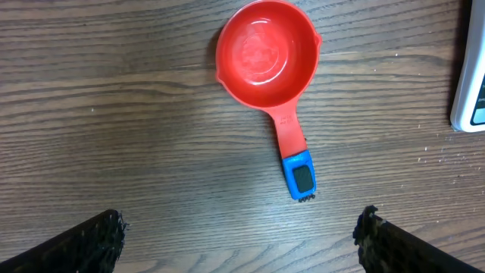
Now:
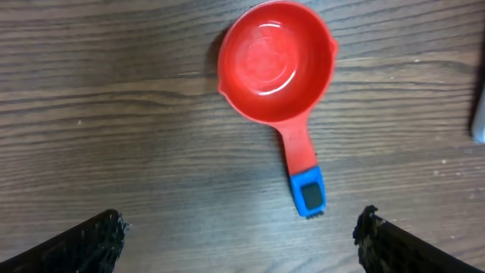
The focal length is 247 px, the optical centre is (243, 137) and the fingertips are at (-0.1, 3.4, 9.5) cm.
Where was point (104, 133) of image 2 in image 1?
[114, 119]
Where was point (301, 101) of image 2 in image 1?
[291, 90]
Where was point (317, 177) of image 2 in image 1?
[308, 161]
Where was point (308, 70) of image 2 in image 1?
[297, 62]
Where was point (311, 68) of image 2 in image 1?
[299, 60]
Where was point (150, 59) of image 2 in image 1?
[156, 53]
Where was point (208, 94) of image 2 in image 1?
[208, 84]
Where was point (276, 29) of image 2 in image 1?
[267, 25]
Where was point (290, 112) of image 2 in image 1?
[281, 99]
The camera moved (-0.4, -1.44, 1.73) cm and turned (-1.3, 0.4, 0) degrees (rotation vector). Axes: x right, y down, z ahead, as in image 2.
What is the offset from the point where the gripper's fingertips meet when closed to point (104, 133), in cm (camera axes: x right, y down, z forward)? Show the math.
Same point in image 1: (114, 119)
Lens distortion: small
Corrected for the turn = (114, 119) rotated by (1.3, -0.4, 0) degrees = (112, 113)
Parallax in y = 113 - 133 = -20 px
Pixels from centre = 113 - 137 = -24 px
Depth = (focal length · move down - pixels from centre · move ahead) / parallax = (247 · (-1.44) - (-24) · 1.73) / (-20) = (-355.68 - (-41.52)) / (-20) = -314.16 / (-20) = 15.7 cm
Right of the camera = (x - centre x) · depth / focal length = (104 - 243) · 15.7 / 247 = -8.8 cm
Down from the camera = (y - centre y) · depth / focal length = (133 - 137) · 15.7 / 247 = -0.3 cm
From the fingertips = (right, down, depth) - fingertips = (-8.8, -0.3, 15.7) - (-0.1, 3.4, 9.5) = (-8.7, -3.7, 6.2) cm
Would closing now pinch that exact spot? no
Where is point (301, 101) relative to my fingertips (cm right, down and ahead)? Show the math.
Same point in image 1: (291, 90)
Lens distortion: small
Corrected for the turn = (291, 90) rotated by (1.3, -0.4, 0) degrees = (289, 84)
Parallax in y = 84 - 101 = -17 px
Pixels from centre = 84 - 137 = -53 px
Depth = (focal length · move down - pixels from centre · move ahead) / parallax = (247 · (-1.44) - (-53) · 1.73) / (-17) = (-355.68 - (-91.69)) / (-17) = -263.99 / (-17) = 15.5 cm
Right of the camera = (x - centre x) · depth / focal length = (301 - 243) · 15.5 / 247 = 3.6 cm
Down from the camera = (y - centre y) · depth / focal length = (101 - 137) · 15.5 / 247 = -2.3 cm
From the fingertips = (right, down, depth) - fingertips = (3.6, -2.3, 15.5) - (-0.1, 3.4, 9.5) = (3.7, -5.7, 6.0) cm
Would closing now pinch that exact spot? no
